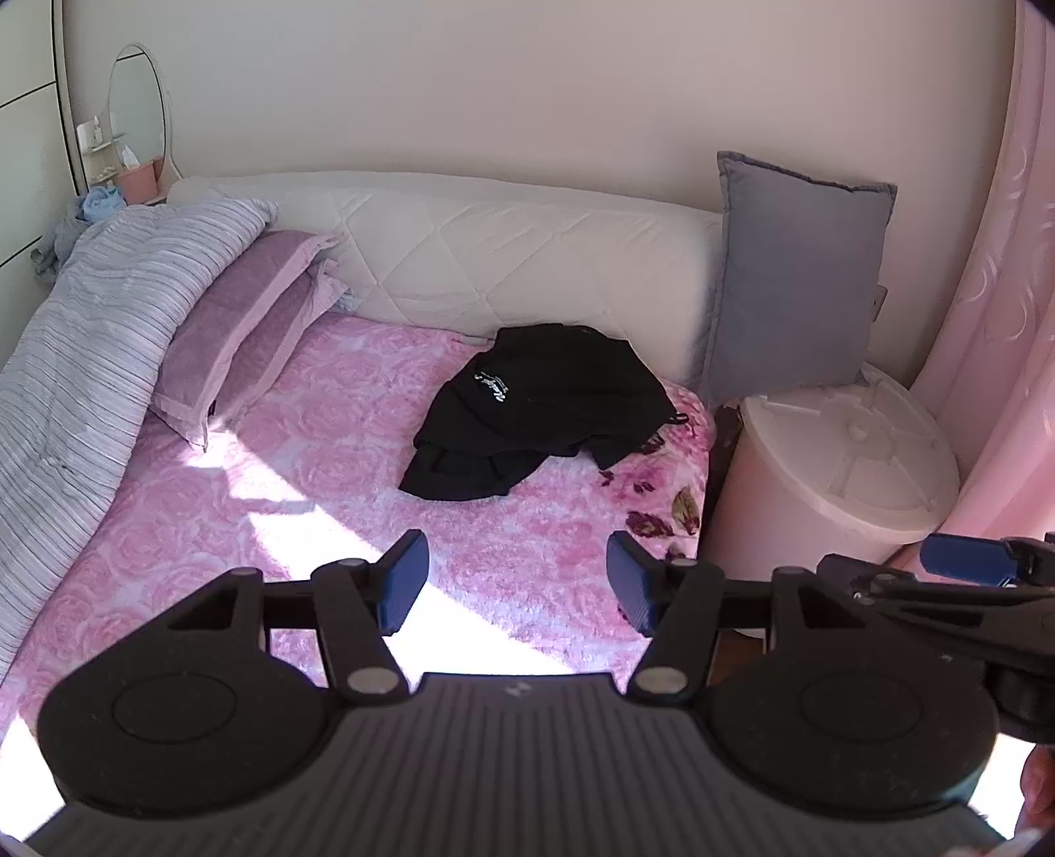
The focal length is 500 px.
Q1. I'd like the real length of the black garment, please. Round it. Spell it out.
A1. Thirty-eight centimetres

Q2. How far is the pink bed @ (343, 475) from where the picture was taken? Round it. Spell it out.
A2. Sixty-nine centimetres

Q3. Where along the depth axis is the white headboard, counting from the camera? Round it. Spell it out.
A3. Eighty-two centimetres

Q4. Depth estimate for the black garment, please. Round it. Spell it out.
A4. Seventy-two centimetres

